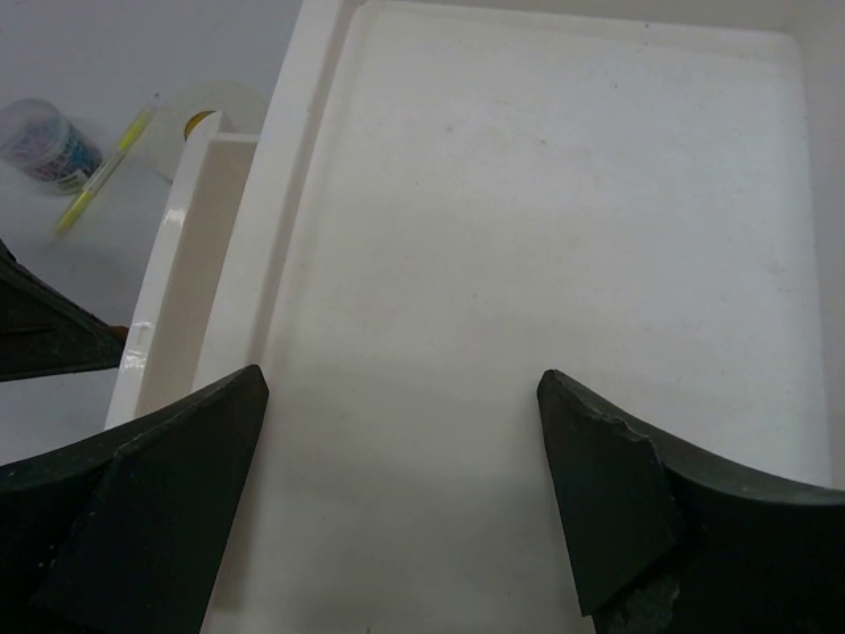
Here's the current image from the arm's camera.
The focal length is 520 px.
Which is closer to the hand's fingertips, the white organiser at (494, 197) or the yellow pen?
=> The white organiser.
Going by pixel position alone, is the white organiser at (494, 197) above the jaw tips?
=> Yes.
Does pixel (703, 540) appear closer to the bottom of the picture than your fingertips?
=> Yes.
